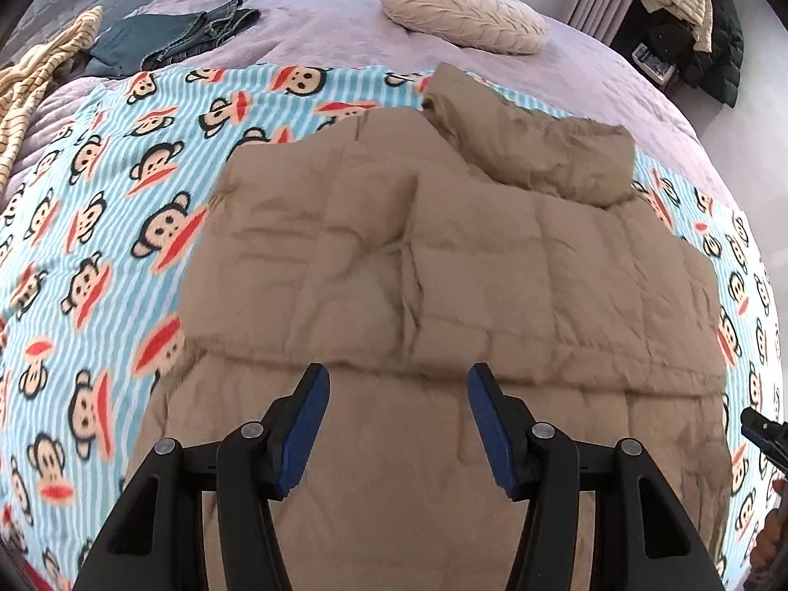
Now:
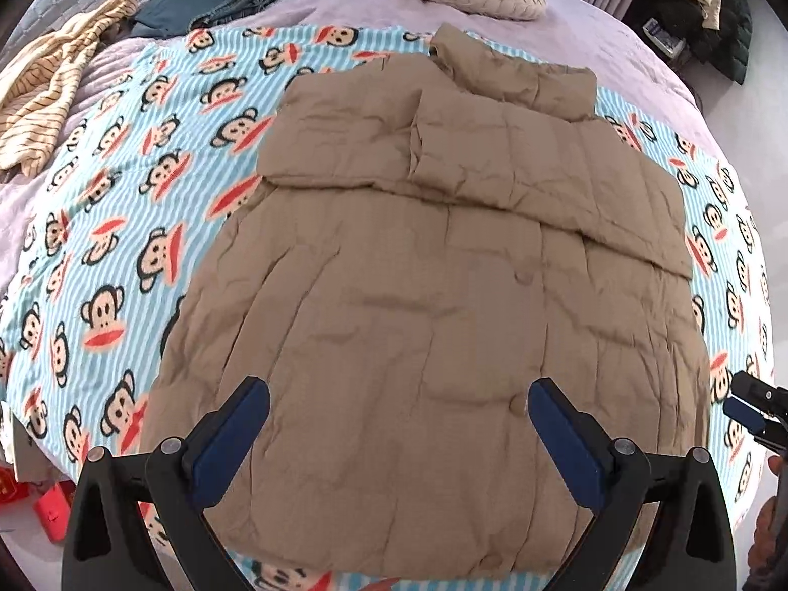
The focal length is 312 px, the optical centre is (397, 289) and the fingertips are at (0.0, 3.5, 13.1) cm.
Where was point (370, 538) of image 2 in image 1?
out of view
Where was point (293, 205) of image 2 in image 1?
[233, 386]
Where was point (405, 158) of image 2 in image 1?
[396, 312]
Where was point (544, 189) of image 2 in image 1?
[592, 342]
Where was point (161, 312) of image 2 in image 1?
[105, 489]
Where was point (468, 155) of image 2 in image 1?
[494, 304]
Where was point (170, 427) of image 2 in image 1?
out of view
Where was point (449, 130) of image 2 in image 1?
[463, 254]
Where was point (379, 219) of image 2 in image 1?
[360, 426]
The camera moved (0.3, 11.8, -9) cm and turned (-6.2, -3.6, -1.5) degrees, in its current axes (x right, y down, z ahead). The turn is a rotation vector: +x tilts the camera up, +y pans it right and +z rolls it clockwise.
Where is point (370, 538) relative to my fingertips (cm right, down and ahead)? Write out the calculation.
Match in image 1: out of view, so can't triangulate
Depth by eye ≈ 16.2 cm
Right of the camera ≈ -1.9 cm
Down from the camera ≈ 17.0 cm
From the fingertips = (right, down, depth) - fingertips = (-1.9, 17.0, 16.2) - (0.0, 3.5, 13.1) = (-1.9, 13.5, 3.1) cm
Would closing now pinch that exact spot? no
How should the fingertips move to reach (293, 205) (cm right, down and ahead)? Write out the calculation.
Match in image 1: (233, 386)
Lens distortion: too large to triangulate
Depth by eye ≈ 27.0 cm
Right of the camera ≈ -9.7 cm
Down from the camera ≈ -7.8 cm
From the fingertips = (right, down, depth) - fingertips = (-9.7, -7.8, 27.0) - (0.0, 3.5, 13.1) = (-9.7, -11.3, 13.9) cm
Would closing now pinch that exact spot? no
